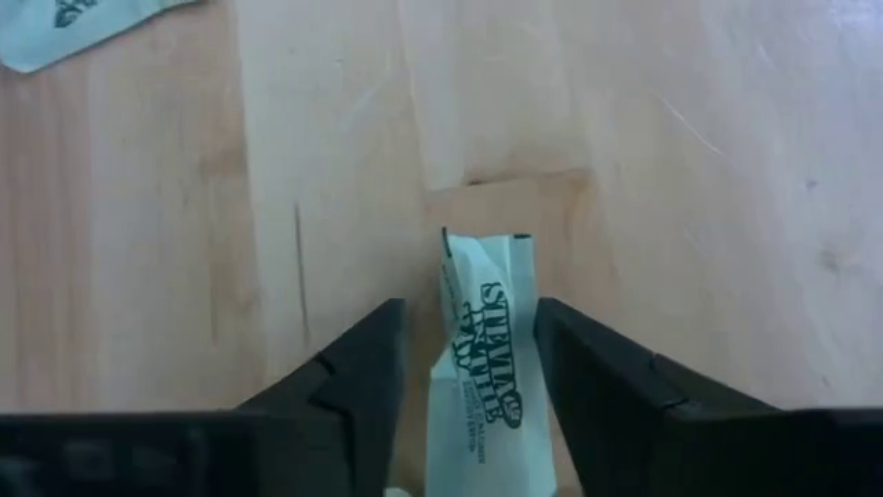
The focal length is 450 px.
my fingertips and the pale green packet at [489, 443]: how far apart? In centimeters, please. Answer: 2.8 centimeters from the fingertips.
